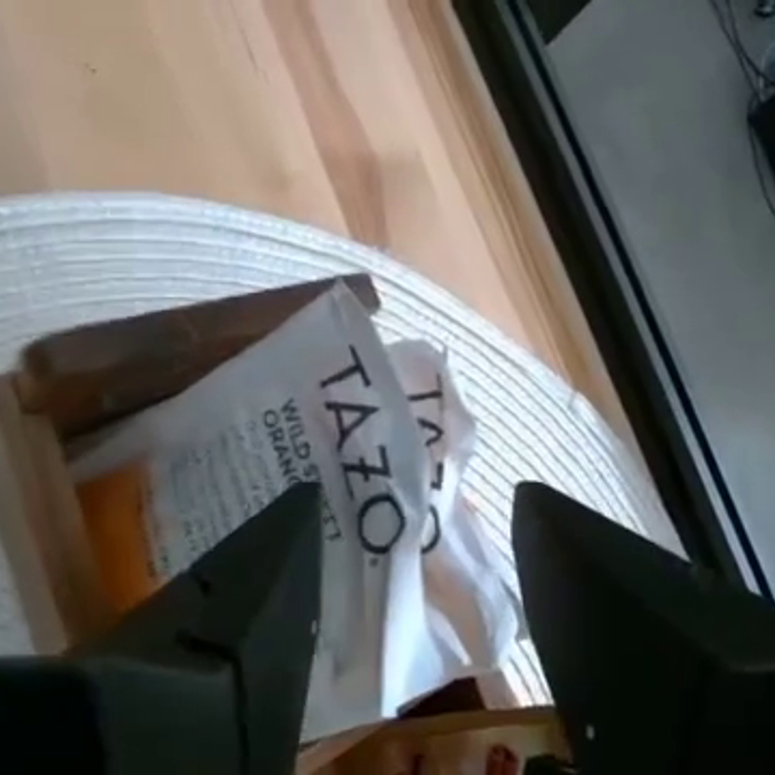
Q1. Side of the white-orange tea sachet near (276, 466) with respect to the end effector: left or right?
A1. left

Q2. Side of the wooden box near (41, 485) with respect to the end effector: left or right?
A2. left

Q3. How deep is the wooden box near (41, 485) relative to the fingertips, in the gripper's pointing direction? Answer in mm. A rough figure will do. Leave out the unit.
A3. 5

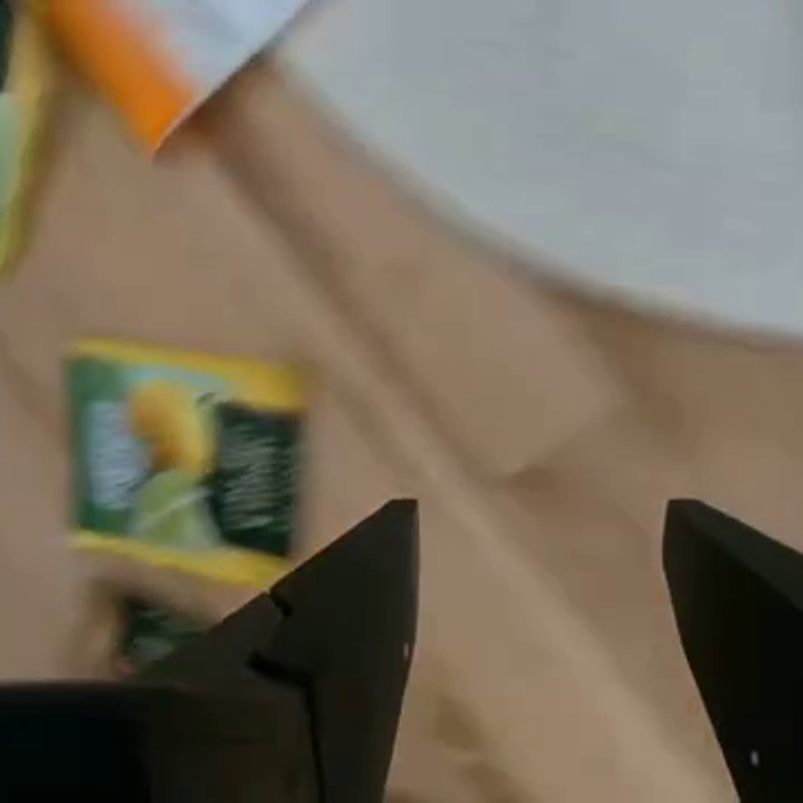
Q4. Side of the green-yellow sachet near (186, 460) with respect to the end effector: left or right?
A4. left

Q5. How deep is the green-yellow sachet near (186, 460) relative to the fingertips, in the gripper's pointing direction? Answer in mm. A rough figure will do. Leave out the unit.
A5. 94

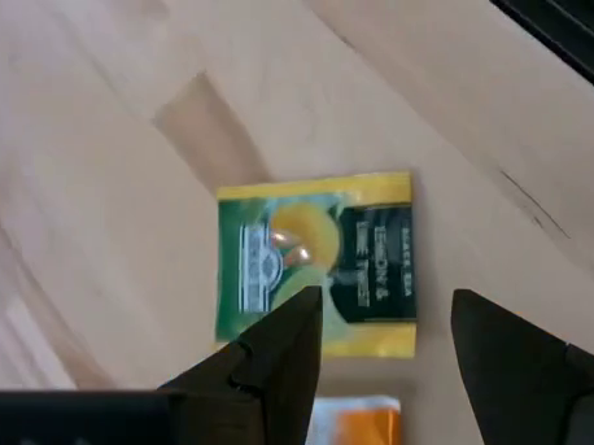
Q6. Side of the white-orange sachet near (357, 432) with respect to the end effector: left or right?
A6. left

Q7. How deep is the green-yellow sachet near (318, 264) relative to the fingertips, in the gripper's pointing direction? Answer in mm. A rough figure will do. Leave out the unit.
A7. 48

